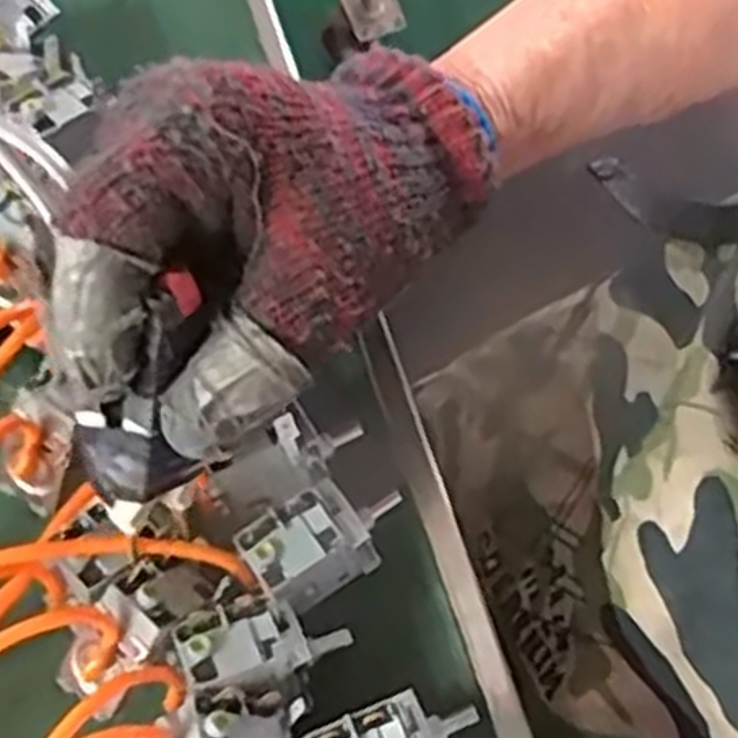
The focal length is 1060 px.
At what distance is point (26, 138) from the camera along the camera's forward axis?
30.1 centimetres

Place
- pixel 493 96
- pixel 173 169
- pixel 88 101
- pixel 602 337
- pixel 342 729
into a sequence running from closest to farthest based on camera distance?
pixel 173 169
pixel 342 729
pixel 493 96
pixel 88 101
pixel 602 337

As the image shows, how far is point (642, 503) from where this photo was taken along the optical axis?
16.13 inches

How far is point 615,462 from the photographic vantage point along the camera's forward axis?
440 millimetres

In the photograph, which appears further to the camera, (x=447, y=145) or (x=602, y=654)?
(x=602, y=654)

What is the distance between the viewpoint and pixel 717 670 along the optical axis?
1.248 ft

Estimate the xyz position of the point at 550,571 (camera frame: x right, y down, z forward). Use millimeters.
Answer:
(77, 86, 439)

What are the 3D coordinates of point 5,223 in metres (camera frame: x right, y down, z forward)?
(-0.124, -0.049, 0.381)

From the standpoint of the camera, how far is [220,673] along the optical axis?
1.022 ft

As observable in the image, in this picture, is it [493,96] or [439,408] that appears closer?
[493,96]

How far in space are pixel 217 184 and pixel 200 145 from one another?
0.035 feet

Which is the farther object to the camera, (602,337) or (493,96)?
(602,337)

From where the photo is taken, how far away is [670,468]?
40.4 centimetres

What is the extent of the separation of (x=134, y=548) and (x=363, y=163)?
0.442 ft

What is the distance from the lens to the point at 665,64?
36.4 cm

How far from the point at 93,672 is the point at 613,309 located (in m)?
0.28

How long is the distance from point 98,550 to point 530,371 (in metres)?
0.23

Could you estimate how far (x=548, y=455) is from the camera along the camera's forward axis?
0.46m

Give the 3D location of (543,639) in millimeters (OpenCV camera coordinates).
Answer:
(72, 113, 429)

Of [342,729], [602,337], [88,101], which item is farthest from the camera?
[602,337]

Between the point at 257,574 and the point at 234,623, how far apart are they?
1.8cm

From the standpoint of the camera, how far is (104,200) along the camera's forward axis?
273mm

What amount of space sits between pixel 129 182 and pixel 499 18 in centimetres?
16.2
